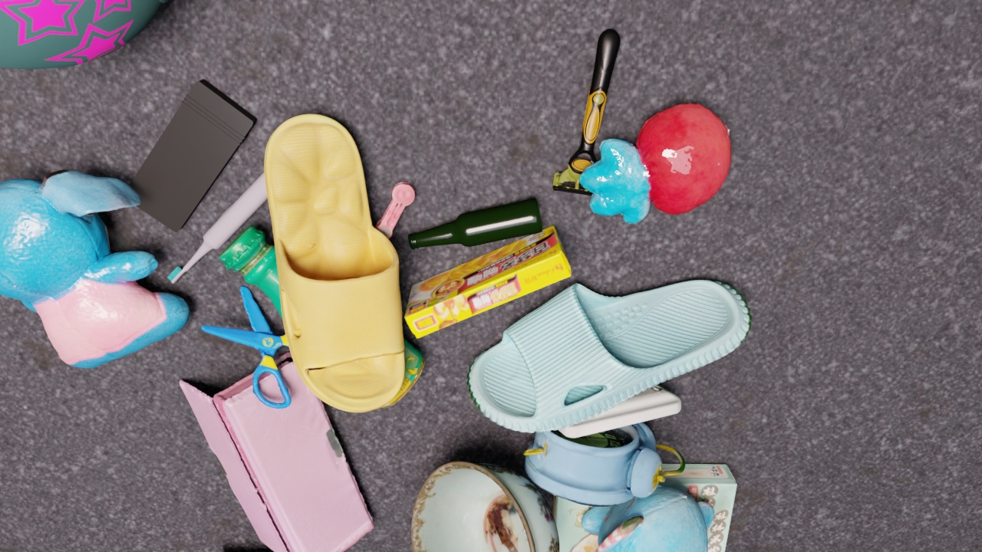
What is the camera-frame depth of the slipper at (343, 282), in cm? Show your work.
Opposite edges: (318, 114), (356, 412)
True size parallel to the image plane ≈ 25.3 cm
Apparent size = √((356 - 318)² + (412 - 114)²) = 300 px
Focal length ≈ 700 px
Distance = focal length × true size / apparent size = 700 × 25.3 / 300 = 59.0 cm
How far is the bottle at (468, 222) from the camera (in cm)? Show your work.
Opposite edges: (408, 241), (539, 213)
True size parallel to the image plane ≈ 12.4 cm
Apparent size = √((539 - 408)² + (241 - 213)²) = 134 px
Distance = focal length × true size / apparent size = 700 × 12.4 / 134 = 64.8 cm
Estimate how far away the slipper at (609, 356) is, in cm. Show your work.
Opposite edges: (476, 406), (732, 288)
True size parallel to the image plane ≈ 26.3 cm
Apparent size = √((732 - 476)² + (406 - 288)²) = 282 px
Distance = focal length × true size / apparent size = 700 × 26.3 / 282 = 65.3 cm
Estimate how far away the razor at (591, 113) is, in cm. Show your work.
Opposite edges: (603, 32), (570, 193)
True size parallel to the image plane ≈ 14.3 cm
Apparent size = √((603 - 570)² + (193 - 32)²) = 164 px
Distance = focal length × true size / apparent size = 700 × 14.3 / 164 = 61.0 cm
